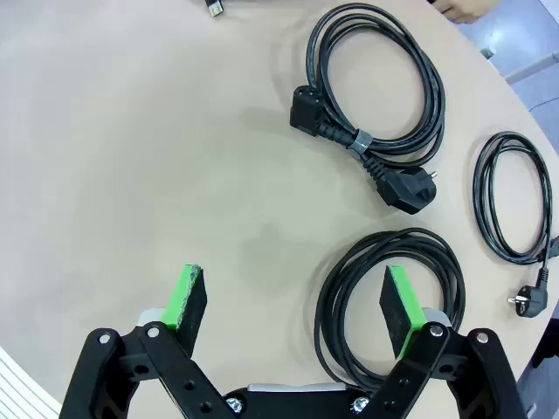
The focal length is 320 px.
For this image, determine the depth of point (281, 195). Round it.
About 25 centimetres
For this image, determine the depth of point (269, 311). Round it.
About 25 centimetres
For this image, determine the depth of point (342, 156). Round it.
About 26 centimetres
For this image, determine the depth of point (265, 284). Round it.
About 25 centimetres
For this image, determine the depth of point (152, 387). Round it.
About 23 centimetres
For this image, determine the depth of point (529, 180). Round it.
About 31 centimetres
